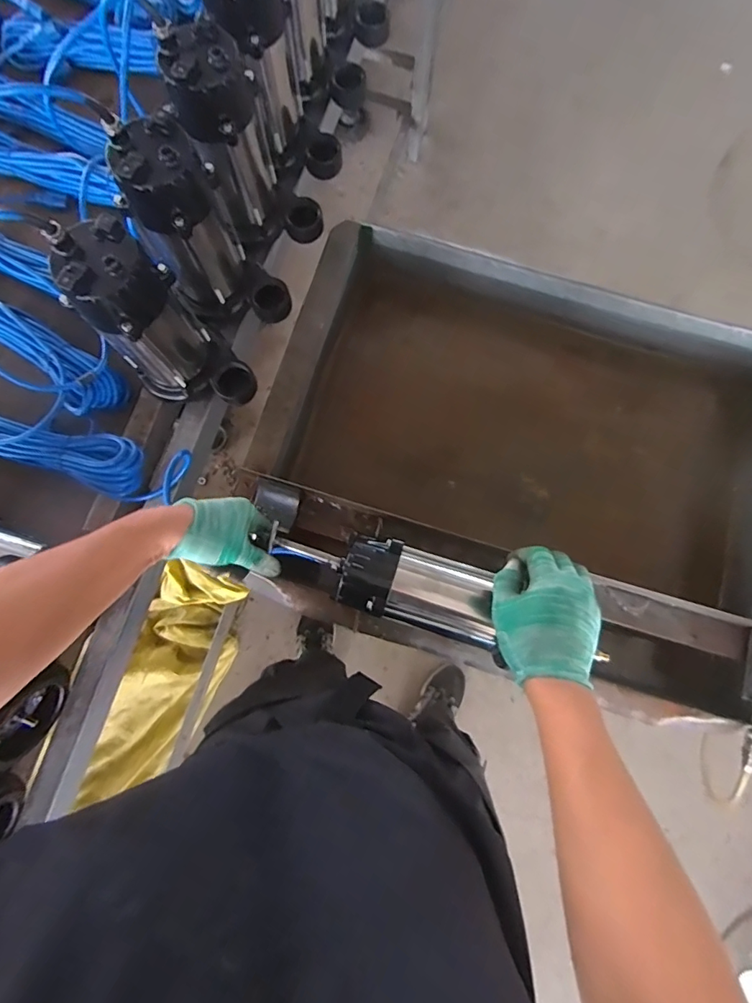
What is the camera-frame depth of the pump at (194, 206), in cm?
59.3
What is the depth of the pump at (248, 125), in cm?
61.7
